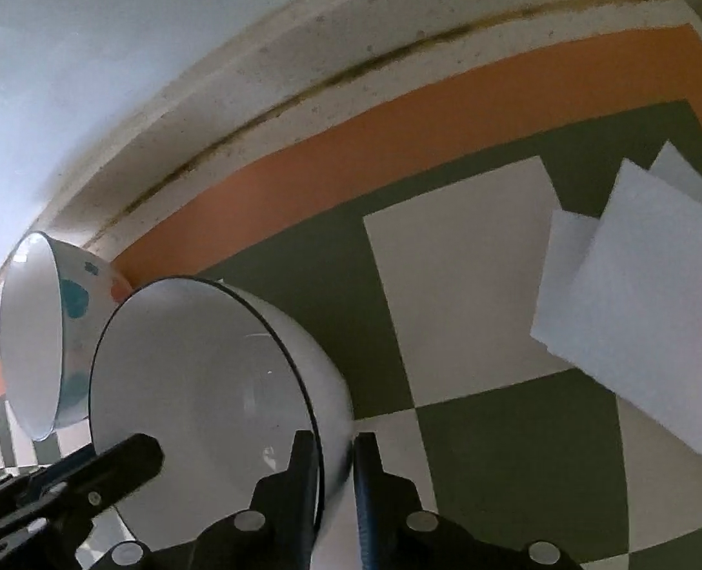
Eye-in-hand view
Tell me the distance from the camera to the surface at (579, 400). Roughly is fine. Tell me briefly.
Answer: That's 116 mm.
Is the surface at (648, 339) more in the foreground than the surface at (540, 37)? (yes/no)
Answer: Yes
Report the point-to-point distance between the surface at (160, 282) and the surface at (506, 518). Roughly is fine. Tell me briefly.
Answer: About 150 mm apart.
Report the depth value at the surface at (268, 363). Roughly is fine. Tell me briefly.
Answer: Close to 156 mm.
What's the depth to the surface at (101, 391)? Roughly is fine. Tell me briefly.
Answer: The depth is 136 mm.
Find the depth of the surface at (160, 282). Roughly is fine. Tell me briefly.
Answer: The surface at (160, 282) sits about 127 mm away.
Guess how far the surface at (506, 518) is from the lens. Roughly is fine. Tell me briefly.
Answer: Around 119 mm.
